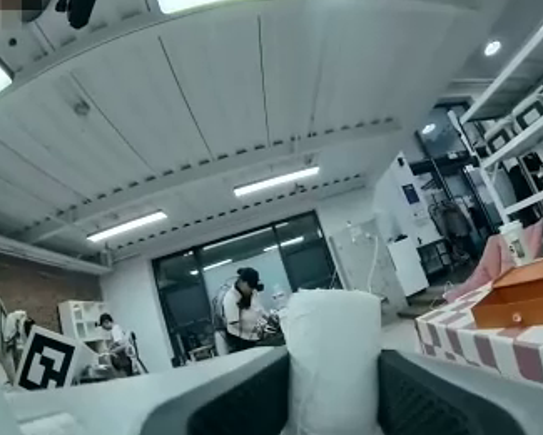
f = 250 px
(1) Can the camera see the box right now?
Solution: yep
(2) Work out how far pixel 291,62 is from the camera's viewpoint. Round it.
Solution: 7 feet
